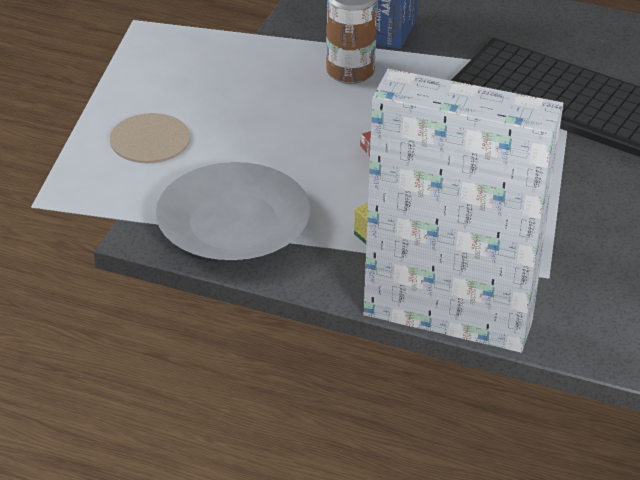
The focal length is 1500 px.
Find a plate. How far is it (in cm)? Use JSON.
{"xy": [233, 211], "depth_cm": 180.5}
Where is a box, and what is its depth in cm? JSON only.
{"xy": [458, 206], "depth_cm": 153.4}
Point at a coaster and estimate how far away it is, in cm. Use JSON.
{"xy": [149, 138], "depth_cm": 191.4}
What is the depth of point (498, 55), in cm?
204.4
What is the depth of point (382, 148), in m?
1.519
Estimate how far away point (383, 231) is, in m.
1.588
